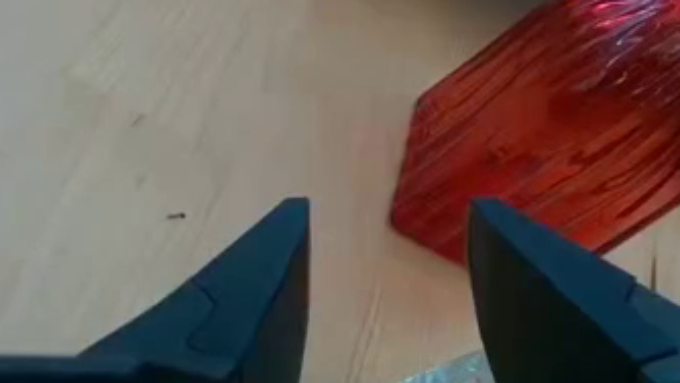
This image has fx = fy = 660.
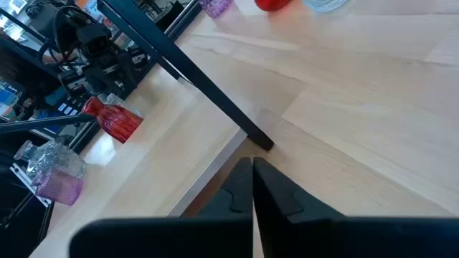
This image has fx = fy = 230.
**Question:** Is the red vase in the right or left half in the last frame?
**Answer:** left

